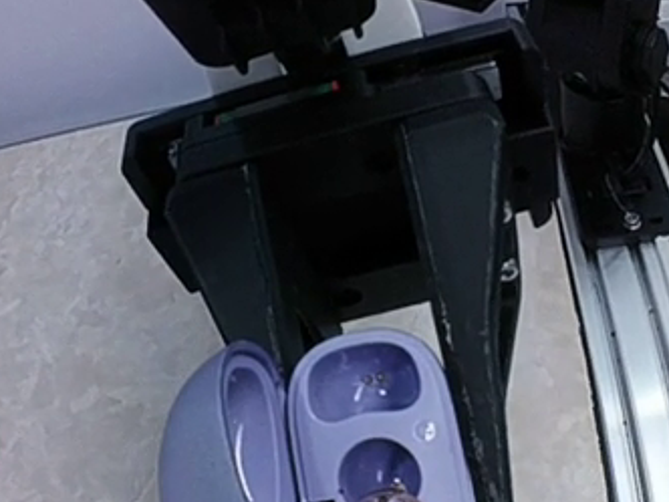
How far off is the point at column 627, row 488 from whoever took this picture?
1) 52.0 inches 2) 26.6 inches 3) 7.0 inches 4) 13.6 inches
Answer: 4
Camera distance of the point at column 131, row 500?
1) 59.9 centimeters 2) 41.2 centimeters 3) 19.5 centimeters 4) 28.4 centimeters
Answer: 2
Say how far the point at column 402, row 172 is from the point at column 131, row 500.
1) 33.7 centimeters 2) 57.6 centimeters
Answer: 1
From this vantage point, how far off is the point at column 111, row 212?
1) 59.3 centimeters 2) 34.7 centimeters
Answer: 1
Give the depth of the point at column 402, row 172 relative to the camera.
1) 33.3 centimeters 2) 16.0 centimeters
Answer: 2
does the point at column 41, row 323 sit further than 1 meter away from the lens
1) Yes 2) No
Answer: 2
